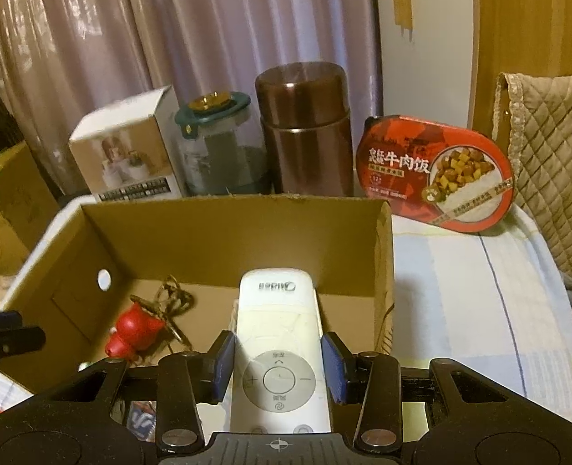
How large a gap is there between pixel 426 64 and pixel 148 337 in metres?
0.70

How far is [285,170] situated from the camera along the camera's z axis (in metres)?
0.43

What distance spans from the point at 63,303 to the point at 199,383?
0.31 meters

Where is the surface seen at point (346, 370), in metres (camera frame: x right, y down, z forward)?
(0.018, 0.040, 0.093)

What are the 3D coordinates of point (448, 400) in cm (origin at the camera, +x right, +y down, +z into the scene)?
(3.7, 3.7, 6.4)

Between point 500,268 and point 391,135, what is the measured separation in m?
0.21

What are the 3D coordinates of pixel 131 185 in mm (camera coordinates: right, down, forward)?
(-210, -67, 431)

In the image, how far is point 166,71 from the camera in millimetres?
1147

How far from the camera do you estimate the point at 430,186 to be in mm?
400

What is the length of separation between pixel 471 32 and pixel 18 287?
2.098 ft

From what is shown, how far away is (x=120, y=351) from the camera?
30.7cm

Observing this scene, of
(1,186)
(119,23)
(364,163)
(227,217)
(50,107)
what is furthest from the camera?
(50,107)

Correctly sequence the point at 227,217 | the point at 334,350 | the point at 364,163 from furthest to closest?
the point at 364,163 > the point at 227,217 > the point at 334,350

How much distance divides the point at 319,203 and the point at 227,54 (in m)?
1.16

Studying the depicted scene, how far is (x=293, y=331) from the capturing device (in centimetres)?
13.7

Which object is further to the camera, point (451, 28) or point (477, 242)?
point (451, 28)

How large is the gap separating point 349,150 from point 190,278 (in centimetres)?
24.9

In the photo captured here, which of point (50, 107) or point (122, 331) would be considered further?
point (50, 107)

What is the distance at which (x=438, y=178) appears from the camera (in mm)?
389

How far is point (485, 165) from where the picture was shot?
1.142ft

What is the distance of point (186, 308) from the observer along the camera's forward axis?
1.227 ft

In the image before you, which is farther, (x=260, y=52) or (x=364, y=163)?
(x=260, y=52)

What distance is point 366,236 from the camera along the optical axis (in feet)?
0.96
